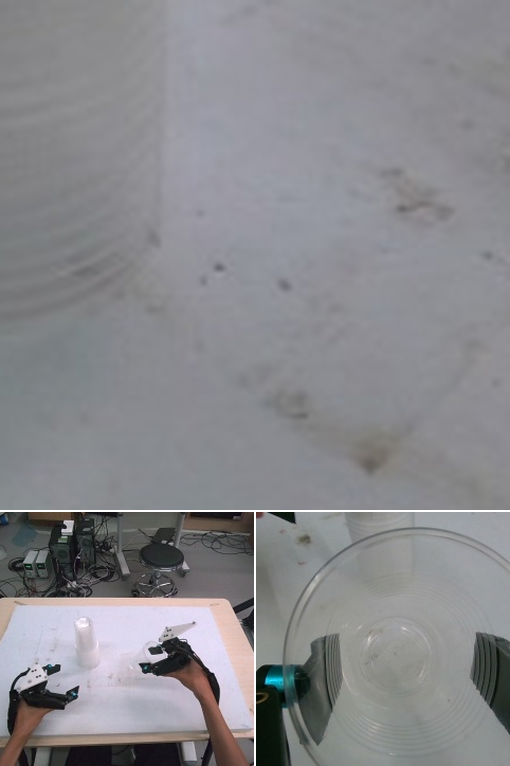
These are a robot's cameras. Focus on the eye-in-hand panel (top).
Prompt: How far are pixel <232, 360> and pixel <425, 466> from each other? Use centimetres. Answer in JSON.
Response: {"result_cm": 4.0}

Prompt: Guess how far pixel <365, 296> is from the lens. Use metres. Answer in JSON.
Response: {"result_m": 0.204}

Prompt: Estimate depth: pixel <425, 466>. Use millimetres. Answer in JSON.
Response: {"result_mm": 172}

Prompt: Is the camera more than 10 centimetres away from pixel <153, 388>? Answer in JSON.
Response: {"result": true}

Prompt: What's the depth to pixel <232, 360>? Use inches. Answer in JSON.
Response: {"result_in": 7.4}

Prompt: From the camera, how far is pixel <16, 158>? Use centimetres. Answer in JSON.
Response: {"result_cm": 16.5}

